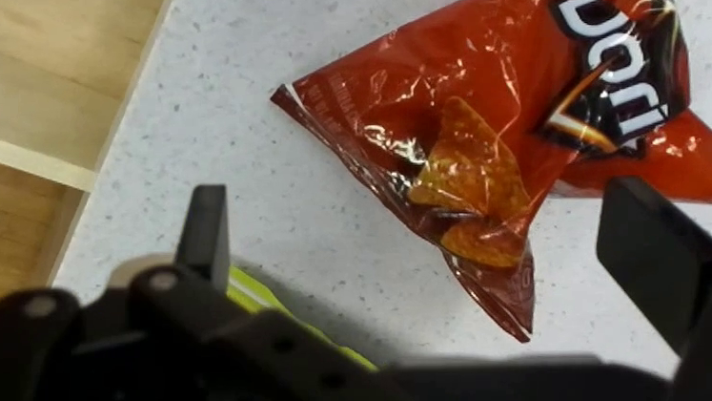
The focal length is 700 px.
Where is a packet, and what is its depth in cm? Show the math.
Position in the image: (520, 92)
Edge pixels: (405, 224), (685, 50)
Apparent size = √((685 − 405)² + (224 − 50)²) = 330 px
True size ≈ 10.1 cm
Depth = focal length × true size / apparent size = 700 × 10.1 / 330 = 21.4 cm
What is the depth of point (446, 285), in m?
0.32
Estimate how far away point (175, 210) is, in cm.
29.1
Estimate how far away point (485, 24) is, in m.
0.21
